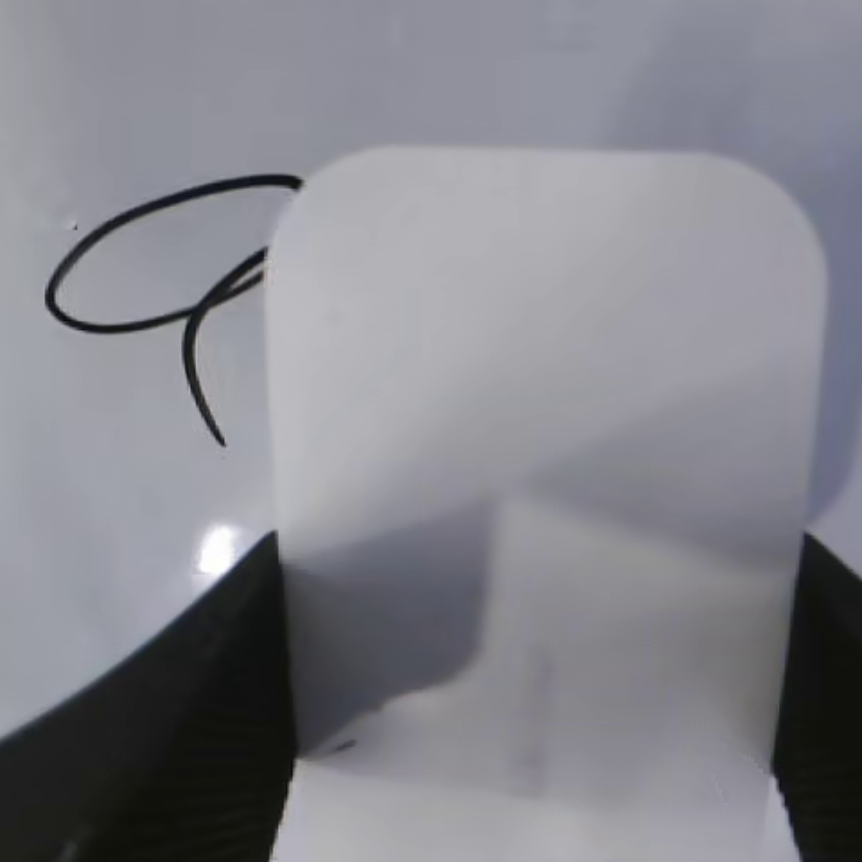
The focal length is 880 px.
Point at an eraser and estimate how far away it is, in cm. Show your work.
Location: (537, 431)
Opposite edges: (277, 504), (805, 504)
Span in the image = 805 − 277 = 528 px
Actual span ≈ 6.0 cm
Distance = focal length × actual span ÷ span in the image = 880 × 6.0 ÷ 528 = 10.0 cm
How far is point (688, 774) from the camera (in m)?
0.108
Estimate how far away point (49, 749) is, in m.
0.071
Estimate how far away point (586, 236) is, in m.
0.093
